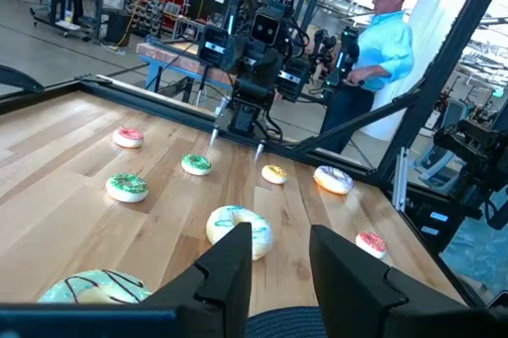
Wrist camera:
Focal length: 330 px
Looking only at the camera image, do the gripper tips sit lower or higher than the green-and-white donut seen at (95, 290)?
Higher
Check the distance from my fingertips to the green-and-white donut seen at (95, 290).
Approx. 19.4 cm
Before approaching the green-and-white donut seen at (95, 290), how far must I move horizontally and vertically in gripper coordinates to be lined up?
13.1 cm left, 10.0 cm down
